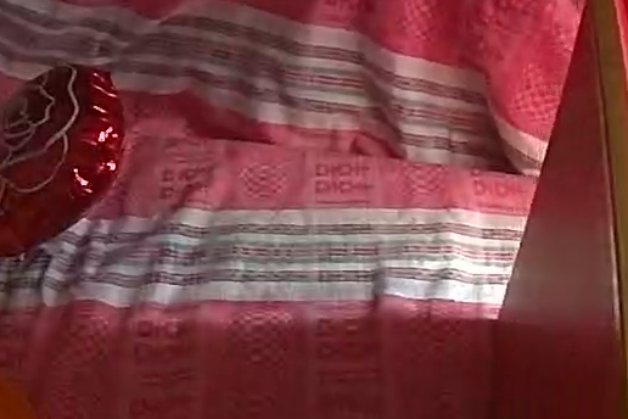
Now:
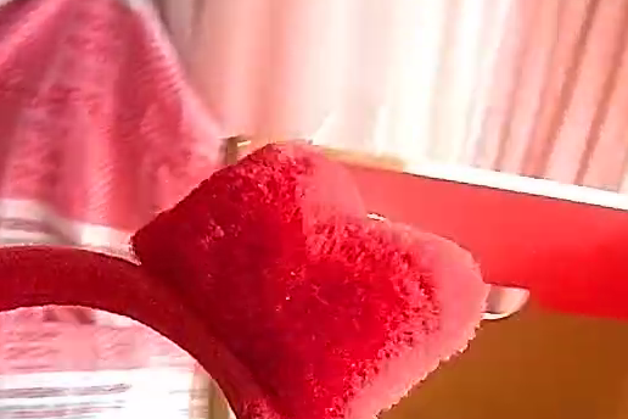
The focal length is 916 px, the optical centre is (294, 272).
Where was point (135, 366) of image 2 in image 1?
[452, 204]
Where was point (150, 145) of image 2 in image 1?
out of view
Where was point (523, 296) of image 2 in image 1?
out of view
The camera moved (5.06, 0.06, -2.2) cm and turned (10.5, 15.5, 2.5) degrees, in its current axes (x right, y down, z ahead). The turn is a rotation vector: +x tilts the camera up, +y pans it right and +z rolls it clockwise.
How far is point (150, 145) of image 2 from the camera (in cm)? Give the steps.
In image 1: out of view, so can't triangulate
Depth ≈ 62.7 cm
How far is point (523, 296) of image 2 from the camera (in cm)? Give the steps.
In image 1: out of view, so can't triangulate
Depth ≈ 47.9 cm
